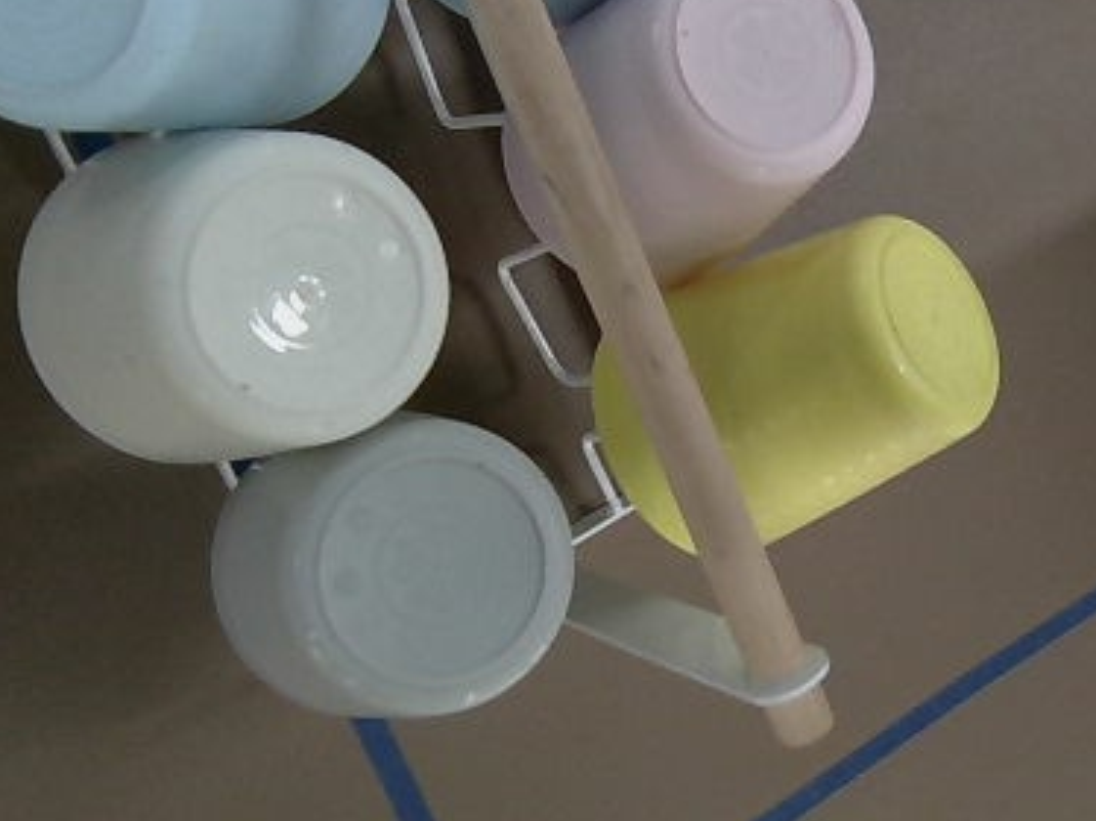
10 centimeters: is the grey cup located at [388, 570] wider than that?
No
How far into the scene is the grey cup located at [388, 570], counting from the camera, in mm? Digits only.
257
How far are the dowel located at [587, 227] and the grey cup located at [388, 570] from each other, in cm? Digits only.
7.5
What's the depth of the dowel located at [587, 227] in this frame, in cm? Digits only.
25.8
